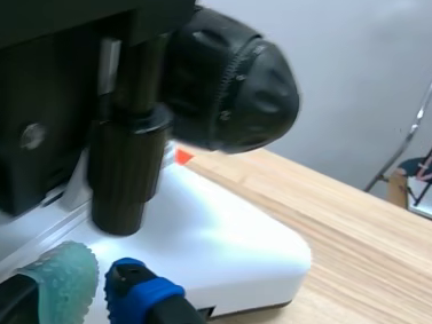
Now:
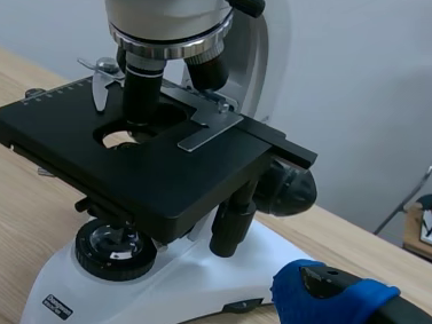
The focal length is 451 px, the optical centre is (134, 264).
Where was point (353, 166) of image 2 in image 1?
[324, 133]
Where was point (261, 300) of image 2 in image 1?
[212, 310]
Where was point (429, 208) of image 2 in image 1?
[413, 175]
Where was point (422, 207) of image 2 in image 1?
[405, 174]
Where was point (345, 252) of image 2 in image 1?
[338, 223]
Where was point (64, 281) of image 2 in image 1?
out of view
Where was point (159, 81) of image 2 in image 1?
out of view
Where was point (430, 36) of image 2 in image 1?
out of view
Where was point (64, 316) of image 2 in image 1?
out of view
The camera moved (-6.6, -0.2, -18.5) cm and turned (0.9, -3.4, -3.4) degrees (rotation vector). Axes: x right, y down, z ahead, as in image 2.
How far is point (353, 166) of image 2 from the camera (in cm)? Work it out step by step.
In image 1: (324, 133)
Lens distortion: small
With the camera's turn undone = (324, 133) rotated by (-0.9, 3.4, 3.4) degrees = (363, 150)
Disparity in y = 150 - 166 = -16 px
Pixels from centre = 150 - 264 = -114 px
Depth = (focal length * move down - pixels from centre * move ahead) / disparity = (451 * (-0.2) - (-114) * (-18.5)) / (-16) = (-90.2 - 2109) / (-16) = -2199.2 / (-16) = 137.4 cm
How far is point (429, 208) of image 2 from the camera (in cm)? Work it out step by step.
In image 1: (413, 175)
Lens distortion: too large to triangulate
Estimated depth: about 111.7 cm
